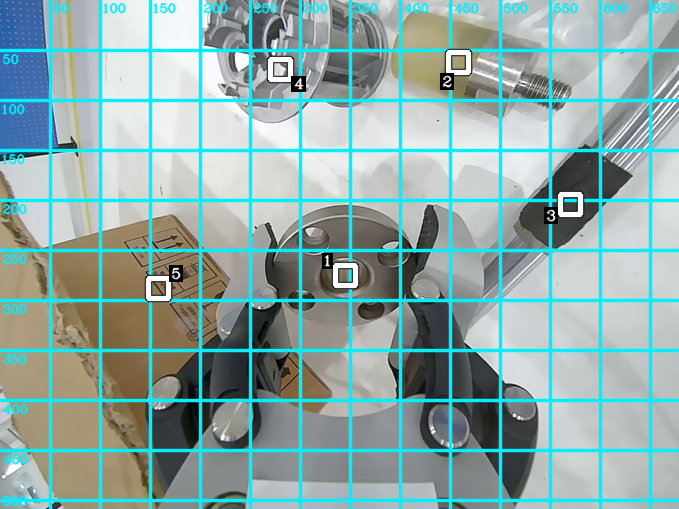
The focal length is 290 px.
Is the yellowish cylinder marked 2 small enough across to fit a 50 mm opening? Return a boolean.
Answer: true
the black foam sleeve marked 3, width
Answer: 19 mm
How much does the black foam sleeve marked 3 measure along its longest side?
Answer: 38 mm
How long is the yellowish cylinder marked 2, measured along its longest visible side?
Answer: 61 mm
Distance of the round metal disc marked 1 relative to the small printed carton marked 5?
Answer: 194 mm
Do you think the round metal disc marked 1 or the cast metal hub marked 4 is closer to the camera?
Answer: the cast metal hub
